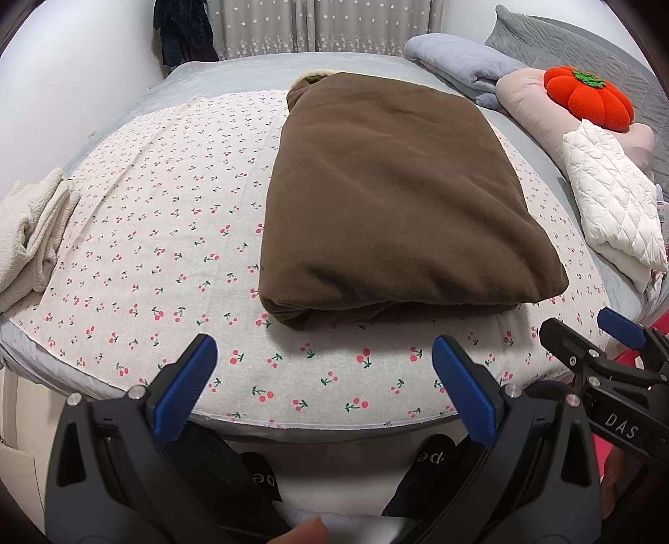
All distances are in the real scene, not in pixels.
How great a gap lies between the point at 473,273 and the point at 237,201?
0.27 metres

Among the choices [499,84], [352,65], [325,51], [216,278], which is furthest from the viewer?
[325,51]

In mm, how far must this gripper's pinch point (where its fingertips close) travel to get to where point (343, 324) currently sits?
89

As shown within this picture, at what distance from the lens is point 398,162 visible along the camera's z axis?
0.21 meters

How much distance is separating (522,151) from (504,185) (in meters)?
0.48

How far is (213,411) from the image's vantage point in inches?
6.69

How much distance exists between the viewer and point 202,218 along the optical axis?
284mm

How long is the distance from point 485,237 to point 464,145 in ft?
0.39

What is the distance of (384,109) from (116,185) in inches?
17.47

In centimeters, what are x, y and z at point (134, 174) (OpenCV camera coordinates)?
(-33.8, -16.5, 34.3)

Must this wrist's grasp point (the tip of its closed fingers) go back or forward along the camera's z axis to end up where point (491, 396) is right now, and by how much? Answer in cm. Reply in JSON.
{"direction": "back", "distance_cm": 7.3}

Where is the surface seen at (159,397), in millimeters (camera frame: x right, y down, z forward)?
(-54, 43, 64)

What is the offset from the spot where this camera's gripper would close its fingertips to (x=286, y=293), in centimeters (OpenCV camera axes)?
(-2.6, -1.7, 4.5)

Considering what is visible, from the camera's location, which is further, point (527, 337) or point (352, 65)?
point (352, 65)

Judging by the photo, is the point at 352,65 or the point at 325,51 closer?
the point at 352,65

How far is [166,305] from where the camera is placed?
0.711 feet

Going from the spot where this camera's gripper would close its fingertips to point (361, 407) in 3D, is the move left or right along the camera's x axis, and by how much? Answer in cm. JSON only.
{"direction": "right", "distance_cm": 2.9}

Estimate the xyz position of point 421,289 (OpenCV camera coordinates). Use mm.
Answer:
(70, 16, 177)

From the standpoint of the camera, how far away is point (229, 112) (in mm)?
485

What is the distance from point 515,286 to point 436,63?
1101 millimetres

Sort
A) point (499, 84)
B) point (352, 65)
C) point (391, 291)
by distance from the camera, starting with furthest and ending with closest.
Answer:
point (352, 65) > point (499, 84) > point (391, 291)

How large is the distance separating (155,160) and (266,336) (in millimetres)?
401

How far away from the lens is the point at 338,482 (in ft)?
1.71

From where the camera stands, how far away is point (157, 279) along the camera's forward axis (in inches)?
9.14

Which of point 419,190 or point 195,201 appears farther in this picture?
point 195,201

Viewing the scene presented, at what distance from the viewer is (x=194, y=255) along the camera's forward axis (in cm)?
25.2

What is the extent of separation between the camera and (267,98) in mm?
528
